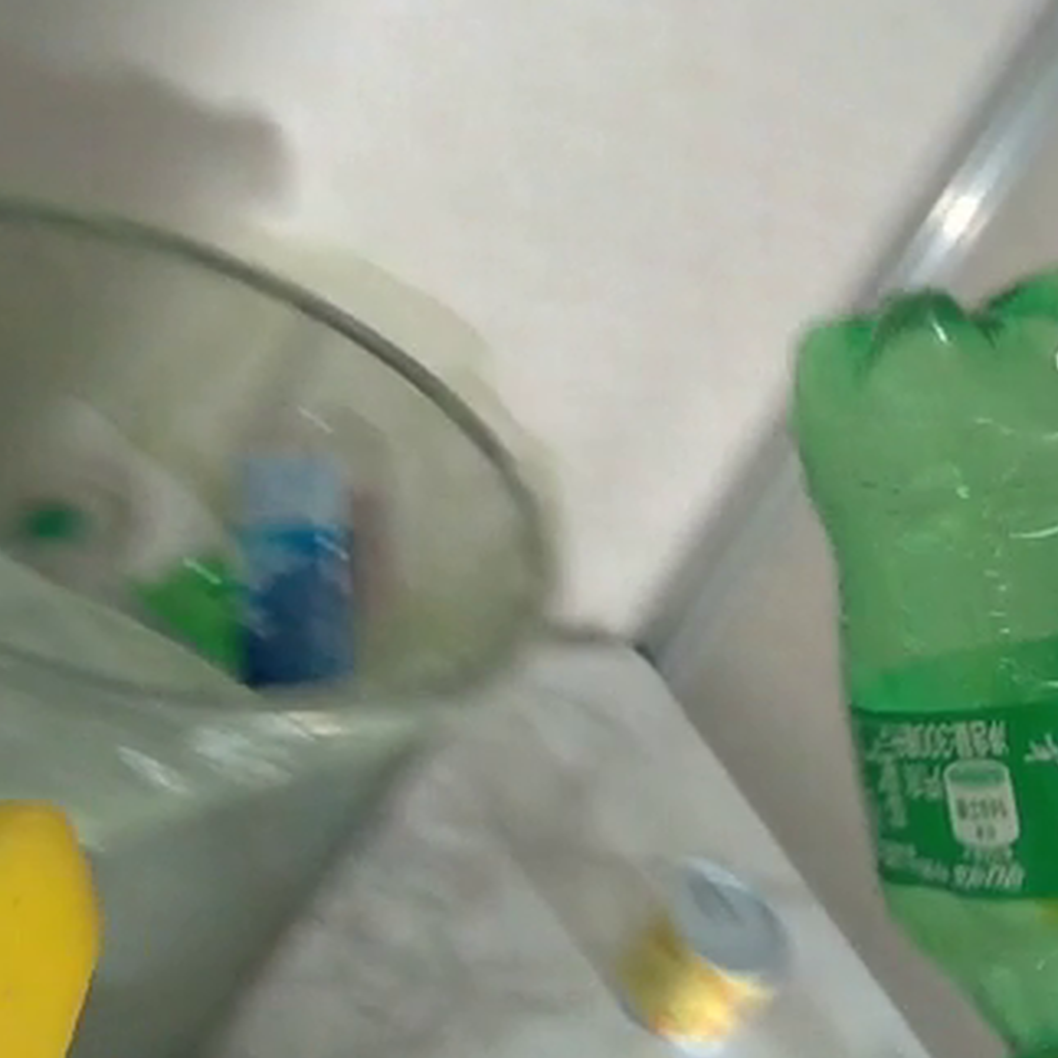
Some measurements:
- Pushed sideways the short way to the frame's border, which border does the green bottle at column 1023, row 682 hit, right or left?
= right
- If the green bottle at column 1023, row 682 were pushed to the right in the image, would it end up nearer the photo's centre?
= no
